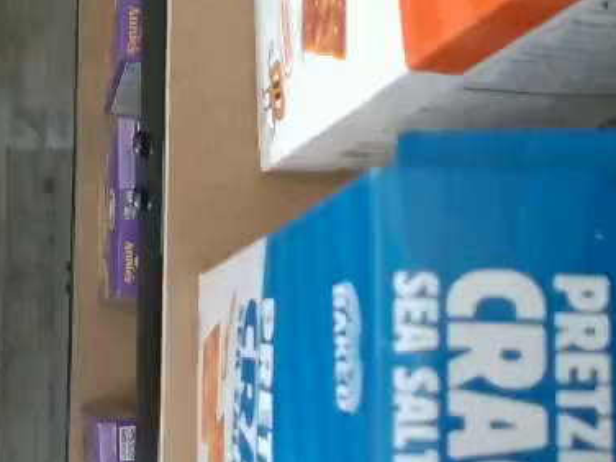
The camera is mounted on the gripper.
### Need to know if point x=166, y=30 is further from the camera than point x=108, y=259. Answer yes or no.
No

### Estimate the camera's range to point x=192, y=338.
31.1 centimeters

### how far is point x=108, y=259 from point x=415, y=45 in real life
65.1 centimeters

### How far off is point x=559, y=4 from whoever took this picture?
15.8 centimeters

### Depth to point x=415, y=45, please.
19.3 centimeters

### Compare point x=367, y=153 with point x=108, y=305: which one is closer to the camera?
Point x=367, y=153

